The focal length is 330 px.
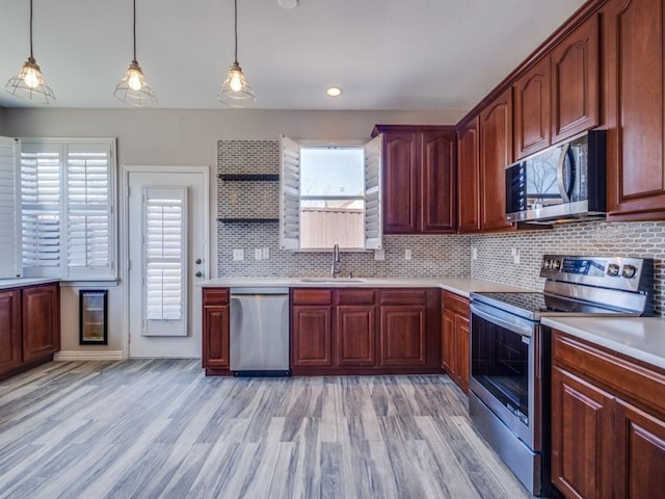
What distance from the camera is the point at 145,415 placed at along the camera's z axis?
2.45 metres

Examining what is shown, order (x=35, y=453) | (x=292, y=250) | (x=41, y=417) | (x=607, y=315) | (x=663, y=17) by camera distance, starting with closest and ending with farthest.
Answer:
(x=663, y=17) < (x=607, y=315) < (x=35, y=453) < (x=41, y=417) < (x=292, y=250)

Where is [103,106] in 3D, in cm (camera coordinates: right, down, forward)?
(-249, -155, 363)

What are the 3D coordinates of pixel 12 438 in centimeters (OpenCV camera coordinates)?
(-204, 120, 213)

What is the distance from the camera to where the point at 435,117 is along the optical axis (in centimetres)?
372

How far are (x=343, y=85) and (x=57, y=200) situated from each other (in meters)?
3.25

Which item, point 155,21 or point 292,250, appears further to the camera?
point 292,250

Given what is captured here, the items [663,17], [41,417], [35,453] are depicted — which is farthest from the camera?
[41,417]

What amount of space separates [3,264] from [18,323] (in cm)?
65

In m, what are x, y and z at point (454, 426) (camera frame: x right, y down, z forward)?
(0.83, 1.21, 2.28)

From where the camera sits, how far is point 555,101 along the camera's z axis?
1.95m

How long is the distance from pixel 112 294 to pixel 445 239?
3.70 metres

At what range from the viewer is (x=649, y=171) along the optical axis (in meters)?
1.40

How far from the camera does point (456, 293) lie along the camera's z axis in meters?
2.78

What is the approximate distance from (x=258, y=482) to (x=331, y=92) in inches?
125

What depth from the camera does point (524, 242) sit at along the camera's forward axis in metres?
2.78

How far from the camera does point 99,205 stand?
143 inches

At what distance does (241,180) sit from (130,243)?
4.59 feet

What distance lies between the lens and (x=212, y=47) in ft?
8.36

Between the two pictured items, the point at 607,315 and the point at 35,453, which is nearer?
the point at 607,315

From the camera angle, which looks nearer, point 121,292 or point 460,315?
point 460,315

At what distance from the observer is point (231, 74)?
207 cm

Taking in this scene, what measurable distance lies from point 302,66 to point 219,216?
1.76 metres
